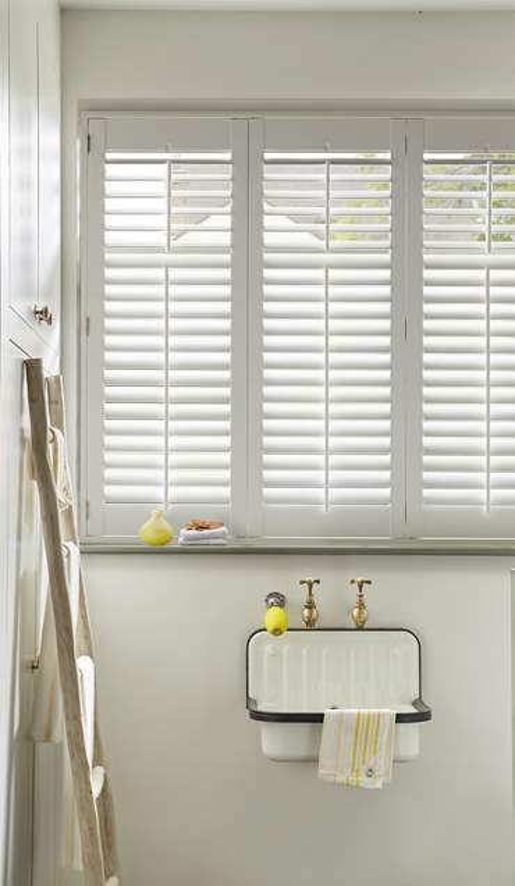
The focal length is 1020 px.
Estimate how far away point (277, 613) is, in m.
2.795
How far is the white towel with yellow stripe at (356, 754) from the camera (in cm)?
258.2
